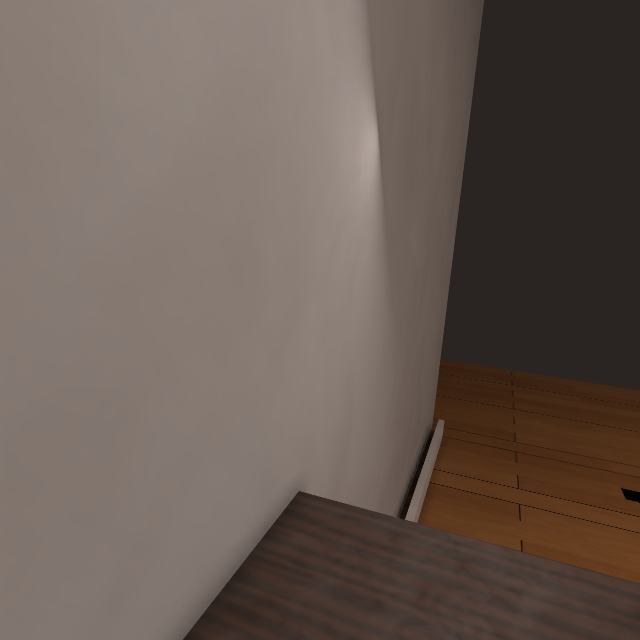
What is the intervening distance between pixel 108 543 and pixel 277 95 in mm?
426

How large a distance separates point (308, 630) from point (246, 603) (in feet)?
0.235

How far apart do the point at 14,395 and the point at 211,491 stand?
25.4 centimetres

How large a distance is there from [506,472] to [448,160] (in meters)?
1.476

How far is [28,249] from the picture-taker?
9.97 inches

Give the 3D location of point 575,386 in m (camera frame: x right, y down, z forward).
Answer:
(1.951, 0.508, 3.683)

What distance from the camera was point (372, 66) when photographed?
0.776m

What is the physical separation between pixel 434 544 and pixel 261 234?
0.444m

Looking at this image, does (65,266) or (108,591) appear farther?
(108,591)

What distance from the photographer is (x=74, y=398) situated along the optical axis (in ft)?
0.969

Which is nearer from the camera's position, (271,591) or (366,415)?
(271,591)

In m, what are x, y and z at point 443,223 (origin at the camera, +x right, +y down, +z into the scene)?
(0.504, -0.393, 1.967)

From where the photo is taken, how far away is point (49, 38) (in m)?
0.249

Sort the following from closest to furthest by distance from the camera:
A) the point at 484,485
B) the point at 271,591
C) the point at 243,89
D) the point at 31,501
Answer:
the point at 31,501, the point at 243,89, the point at 271,591, the point at 484,485

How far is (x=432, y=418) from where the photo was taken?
2.714 metres

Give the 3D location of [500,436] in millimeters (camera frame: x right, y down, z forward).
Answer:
(1013, 654, 2709)

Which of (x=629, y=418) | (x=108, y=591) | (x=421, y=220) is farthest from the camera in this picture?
(x=629, y=418)

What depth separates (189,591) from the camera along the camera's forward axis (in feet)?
1.495

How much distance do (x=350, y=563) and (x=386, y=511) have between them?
1.054 m

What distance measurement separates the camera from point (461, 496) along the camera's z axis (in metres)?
2.081

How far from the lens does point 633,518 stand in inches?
78.87

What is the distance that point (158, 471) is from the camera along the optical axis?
1.263 ft

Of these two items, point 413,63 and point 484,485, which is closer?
point 413,63
